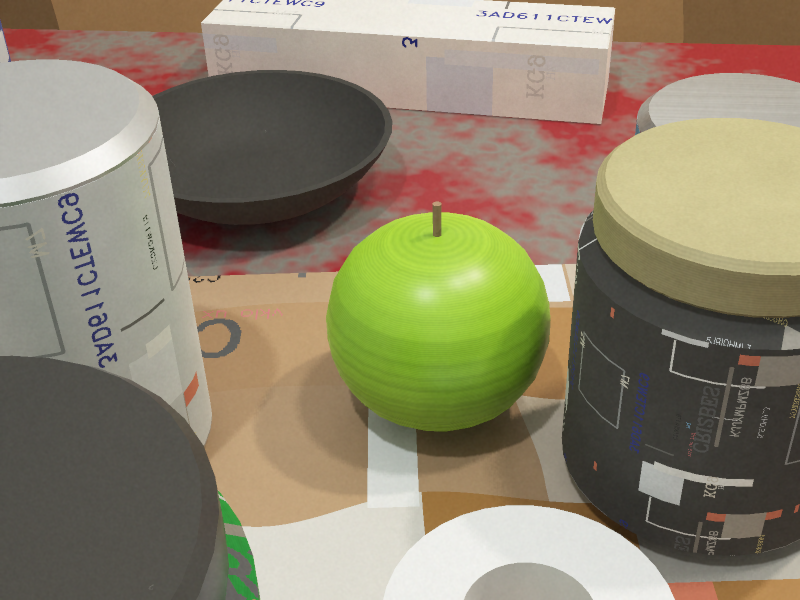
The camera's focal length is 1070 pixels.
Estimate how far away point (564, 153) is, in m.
0.466
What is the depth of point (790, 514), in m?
0.272
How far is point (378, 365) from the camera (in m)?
0.295
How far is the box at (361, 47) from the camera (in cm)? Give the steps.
Actual size ≈ 18.9 cm
Edges: (203, 35), (609, 66)
Apparent size = √((609 - 203)² + (66 - 35)²) = 407 px
Depth = focal length · actual size / apparent size = 1070 · 18.9 / 407 = 49.7 cm
